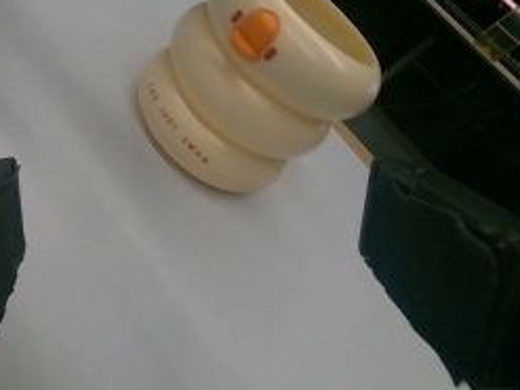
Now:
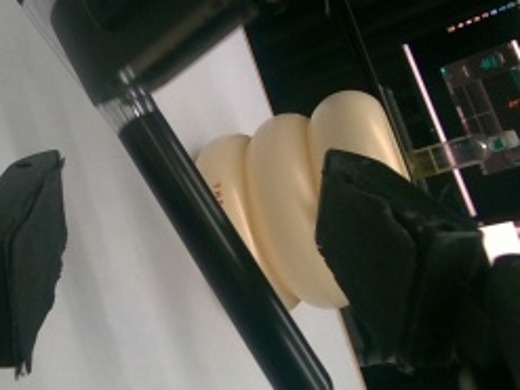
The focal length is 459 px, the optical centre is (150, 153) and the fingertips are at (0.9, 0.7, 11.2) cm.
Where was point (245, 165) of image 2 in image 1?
[174, 73]
